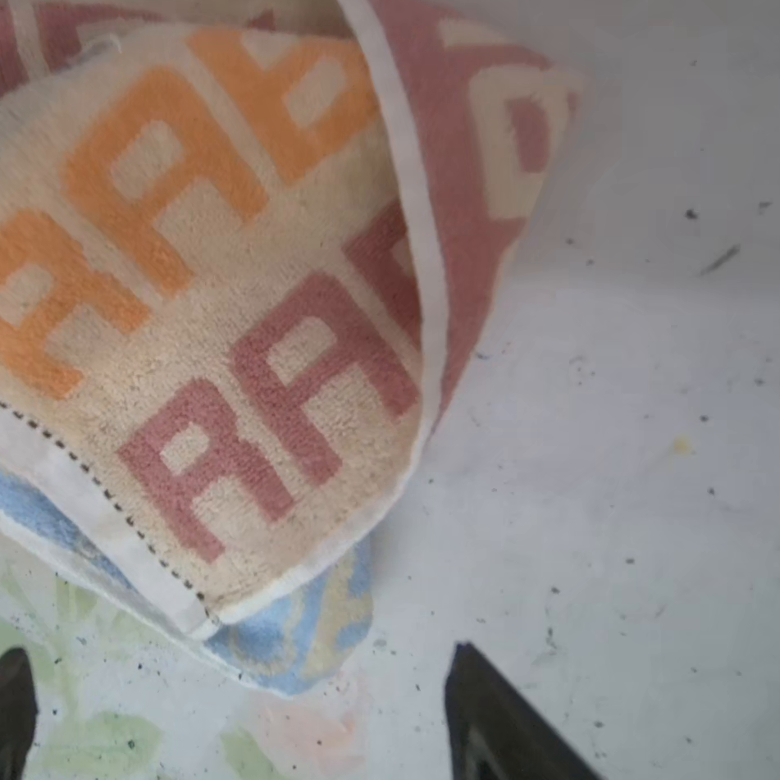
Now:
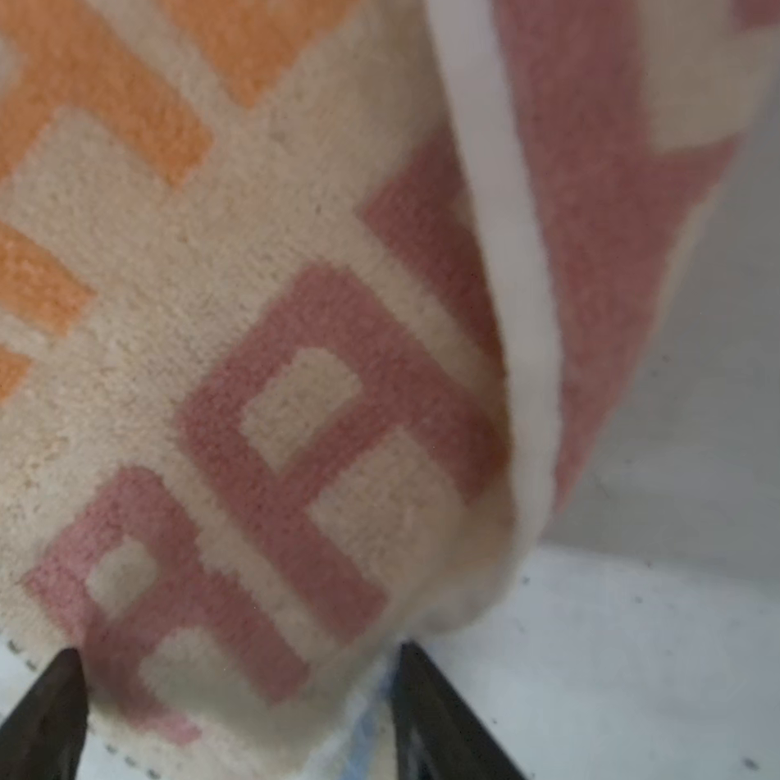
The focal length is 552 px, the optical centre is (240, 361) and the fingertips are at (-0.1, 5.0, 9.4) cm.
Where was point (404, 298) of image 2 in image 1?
[363, 295]
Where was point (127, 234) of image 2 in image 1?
[218, 245]
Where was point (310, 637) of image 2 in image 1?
[297, 482]
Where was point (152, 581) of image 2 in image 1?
[205, 449]
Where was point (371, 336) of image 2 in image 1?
[344, 313]
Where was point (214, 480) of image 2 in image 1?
[249, 389]
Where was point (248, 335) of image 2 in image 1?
[276, 308]
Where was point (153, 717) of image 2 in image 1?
[195, 538]
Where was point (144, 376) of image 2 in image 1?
[213, 327]
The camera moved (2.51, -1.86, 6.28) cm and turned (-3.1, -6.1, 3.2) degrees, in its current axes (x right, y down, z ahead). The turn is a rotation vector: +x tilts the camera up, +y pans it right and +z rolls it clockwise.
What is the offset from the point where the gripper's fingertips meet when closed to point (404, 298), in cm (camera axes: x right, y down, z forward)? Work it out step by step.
In image 1: (363, 295)
Lens distortion: small
Without the rotation = (363, 295) rotated by (3.1, 6.1, -3.2) degrees = (423, 253)
Shift in y = 253 - 298 = -45 px
Pixels from centre = 253 - 361 = -108 px
Depth = (focal length * move down - pixels from centre * move ahead) / shift = (552 * (-1.86) - (-108) * 6.28) / (-45) = (-1026.72 - (-678.24)) / (-45) = -348.48 / (-45) = 7.7 cm
Right of the camera = (x - centre x) * depth / focal length = (404 - 240) * 7.7 / 552 = 2.3 cm
Down from the camera = (y - centre y) * depth / focal length = (298 - 361) * 7.7 / 552 = -0.9 cm
Offset = (right, down, depth) - fingertips = (2.3, -0.9, 7.7) - (-0.1, 5.0, 9.4) = (2.4, -5.9, -1.7) cm
Would the fingertips close on that exact spot? no
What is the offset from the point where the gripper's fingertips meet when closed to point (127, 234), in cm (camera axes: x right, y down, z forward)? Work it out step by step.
In image 1: (218, 245)
Lens distortion: small
Without the rotation = (218, 245) rotated by (3.1, 6.1, -3.2) degrees = (270, 213)
Shift in x = 270 - 127 = 143 px
Pixels from centre = 270 - 240 = 30 px
Depth = (focal length * move right - pixels from centre * move ahead) / shift = (552 * 2.51 - 30 * 6.28) / 143 = (1385.52 - 188.4) / 143 = 1197.12 / 143 = 8.4 cm
Right of the camera = (x - centre x) * depth / focal length = (127 - 240) * 8.4 / 552 = -1.7 cm
Down from the camera = (y - centre y) * depth / focal length = (234 - 361) * 8.4 / 552 = -1.9 cm
Offset = (right, down, depth) - fingertips = (-1.7, -1.9, 8.4) - (-0.1, 5.0, 9.4) = (-1.6, -6.9, -1.0) cm
Would the fingertips close on that exact spot? no
